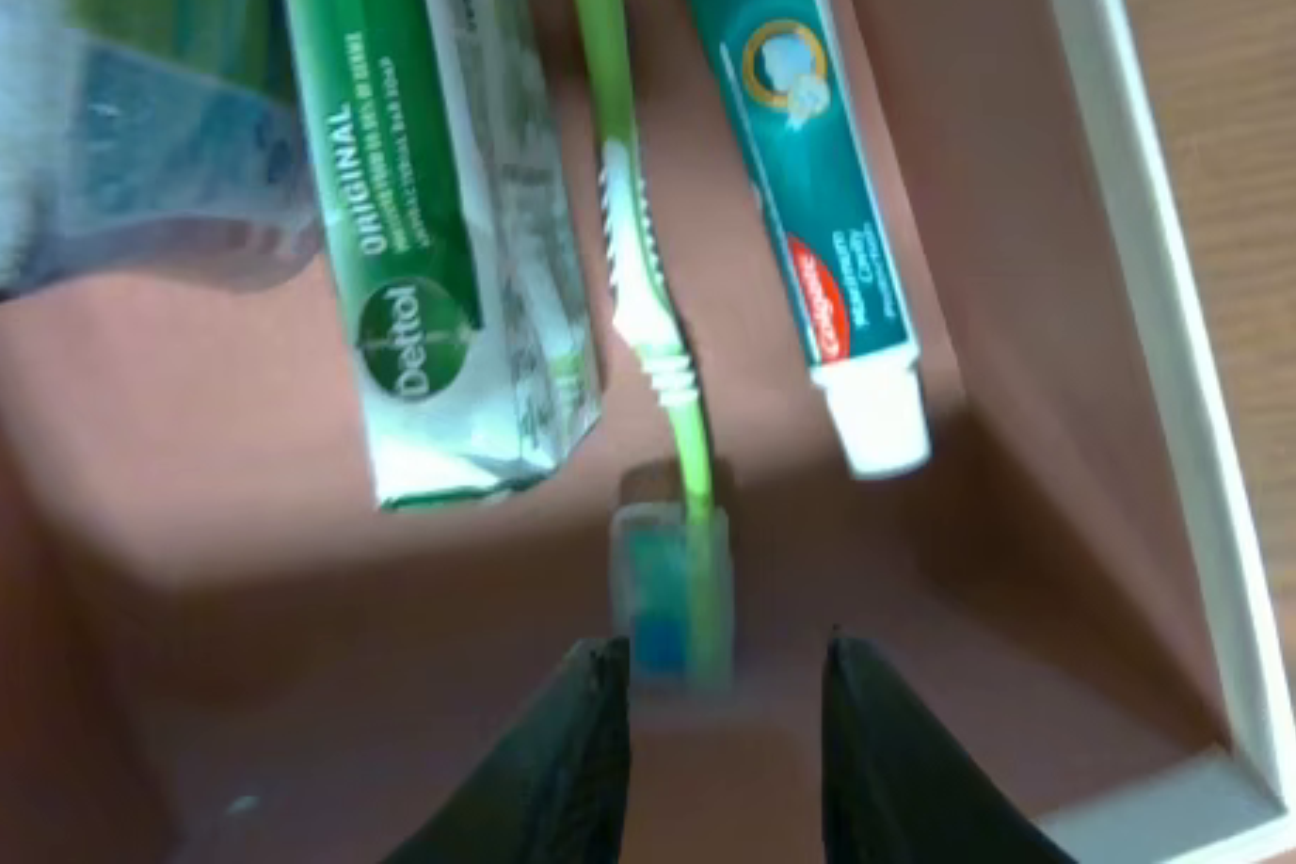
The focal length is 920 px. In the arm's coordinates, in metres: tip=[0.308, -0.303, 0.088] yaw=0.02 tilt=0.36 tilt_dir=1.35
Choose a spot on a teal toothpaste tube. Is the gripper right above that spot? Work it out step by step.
Teal toothpaste tube: at (738, 7)
Going straight down, the gripper lands at: (658, 469)
Error right in the image ≈ 0.013 m
Error up in the image ≈ 0.088 m
Image right, in the arm's axes = (cos(yaw), sin(yaw)) = (cos(0.02), sin(0.02)) = (1.000, 0.020)
Image up, in the arm's axes = (-sin(yaw), cos(yaw)) = (-0.020, 1.000)
Move = error right × image right + error up × image up = 0.013 × (1.000, 0.020) + 0.088 × (-0.020, 1.000) = (0.011, 0.088) m
Target = tip + move = (0.308, -0.303) + (0.011, 0.088) = (0.319, -0.215) m
Distance to move = √(0.011² + 0.088²) = 0.089 m
Lined up (within 0.02 m)? 0.089 ≥ 0.02, so no
